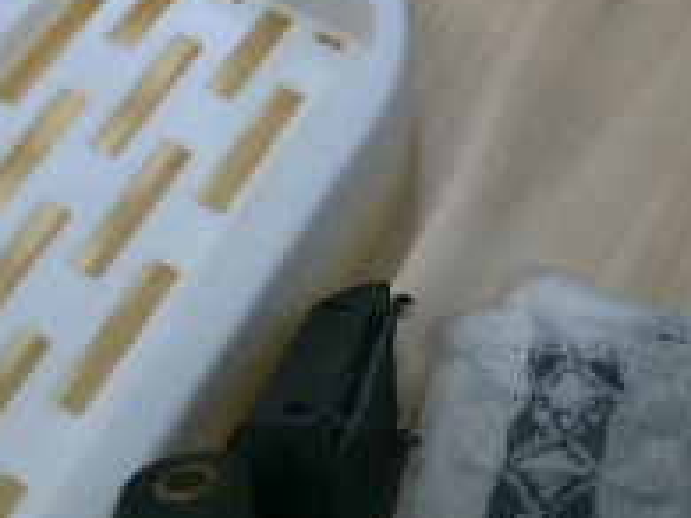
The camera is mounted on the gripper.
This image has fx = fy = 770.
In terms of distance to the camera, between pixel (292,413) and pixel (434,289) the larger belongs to pixel (434,289).
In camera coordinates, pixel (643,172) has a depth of 4.7 in.
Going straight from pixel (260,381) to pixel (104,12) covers 2.7 in.
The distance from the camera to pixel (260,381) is 3.6 in.
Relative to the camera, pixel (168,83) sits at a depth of 4.8 in.
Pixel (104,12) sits 5.0 in from the camera.
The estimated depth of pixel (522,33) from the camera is 5.2 in.
